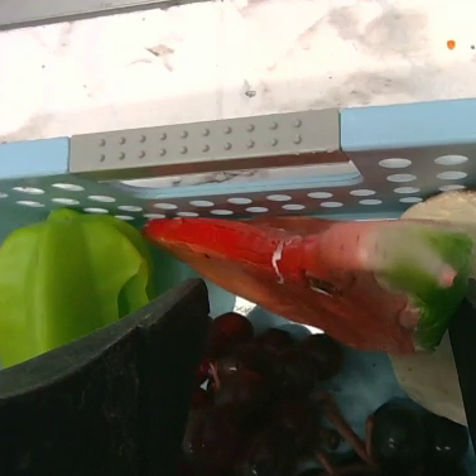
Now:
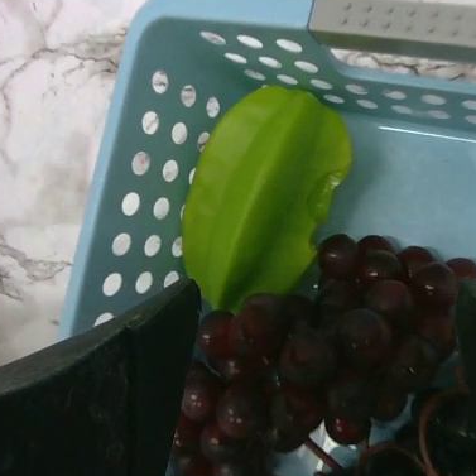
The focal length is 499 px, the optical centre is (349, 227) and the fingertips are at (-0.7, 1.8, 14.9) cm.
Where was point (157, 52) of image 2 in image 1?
out of view
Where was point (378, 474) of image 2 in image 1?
out of view
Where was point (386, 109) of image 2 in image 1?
[208, 214]
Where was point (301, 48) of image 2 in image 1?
[80, 187]
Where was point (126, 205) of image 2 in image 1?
out of view
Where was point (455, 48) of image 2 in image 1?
[208, 163]
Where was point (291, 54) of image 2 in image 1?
[77, 192]
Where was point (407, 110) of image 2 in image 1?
[226, 212]
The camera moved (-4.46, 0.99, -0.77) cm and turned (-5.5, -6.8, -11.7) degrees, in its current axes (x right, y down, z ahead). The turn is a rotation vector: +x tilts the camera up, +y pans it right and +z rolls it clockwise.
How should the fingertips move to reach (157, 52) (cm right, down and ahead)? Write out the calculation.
Match in image 1: out of view, so can't triangulate
Depth ≈ 16.8 cm
Right of the camera = (x − centre x) × depth / focal length = (157 − 349) × 16.8 / 499 = -6.5 cm
Down from the camera = (y − centre y) × depth / focal length = (52 − 227) × 16.8 / 499 = -5.9 cm
Offset = (right, down, depth) − fingertips = (-6.5, -5.9, 16.8) − (-0.7, 1.8, 14.9) = (-5.8, -7.7, 1.9) cm
Would closing now pinch that exact spot? no
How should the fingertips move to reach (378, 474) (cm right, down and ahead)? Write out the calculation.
Match in image 1: out of view, so can't triangulate
Depth ≈ 18.5 cm
Right of the camera = (x − centre x) × depth / focal length = (378 − 349) × 18.5 / 499 = 1.1 cm
Down from the camera = (y − centre y) × depth / focal length = (474 − 227) × 18.5 / 499 = 9.2 cm
Offset = (right, down, depth) − fingertips = (1.1, 9.2, 18.5) − (-0.7, 1.8, 14.9) = (1.8, 7.4, 3.6) cm
Would closing now pinch that exact spot? no
